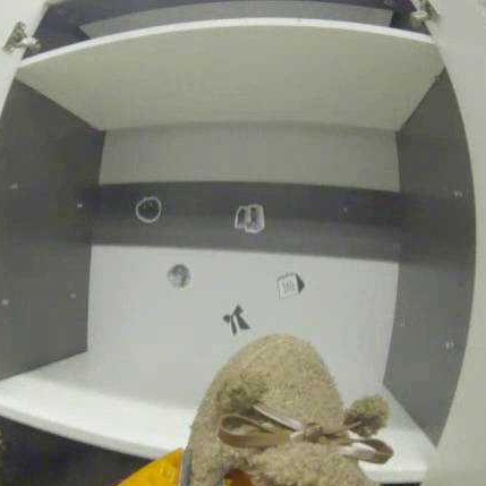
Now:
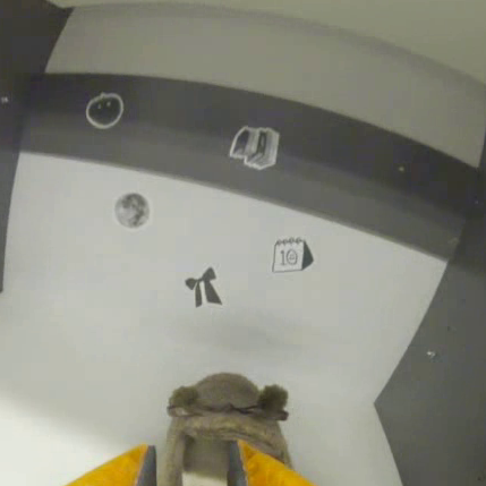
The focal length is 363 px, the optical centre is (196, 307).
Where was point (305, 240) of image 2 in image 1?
[296, 273]
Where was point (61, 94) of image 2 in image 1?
[113, 200]
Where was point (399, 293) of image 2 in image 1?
[370, 295]
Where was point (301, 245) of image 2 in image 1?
[294, 276]
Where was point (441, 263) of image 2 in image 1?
[394, 265]
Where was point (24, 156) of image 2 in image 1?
[95, 249]
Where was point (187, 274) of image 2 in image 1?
[223, 313]
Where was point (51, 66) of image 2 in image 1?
[102, 178]
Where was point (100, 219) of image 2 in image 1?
[157, 285]
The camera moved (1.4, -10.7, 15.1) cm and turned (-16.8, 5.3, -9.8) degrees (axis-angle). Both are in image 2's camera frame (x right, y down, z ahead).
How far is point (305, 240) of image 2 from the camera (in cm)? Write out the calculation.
Same point in image 1: (296, 273)
Lens distortion: too large to triangulate
Depth by eye ≈ 33.0 cm
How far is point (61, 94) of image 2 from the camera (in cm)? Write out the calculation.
Same point in image 1: (113, 200)
Lens distortion: too large to triangulate
Depth by eye ≈ 31.0 cm
